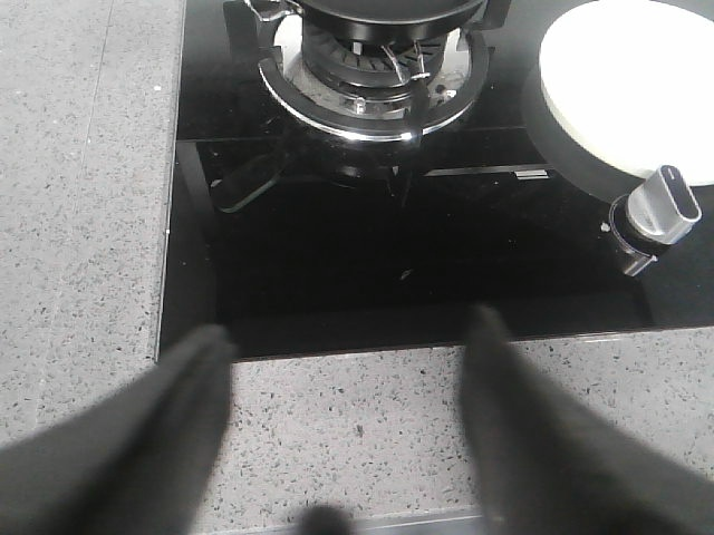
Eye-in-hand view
The spot at <8, 42> sits 429 mm from the camera.
The range from the camera to the spot at <8, 74> is 412 mm.
The spot at <307, 450> and the spot at <569, 145> are 280 mm apart.
From the lens, the spot at <307, 450> is about 288 mm away.
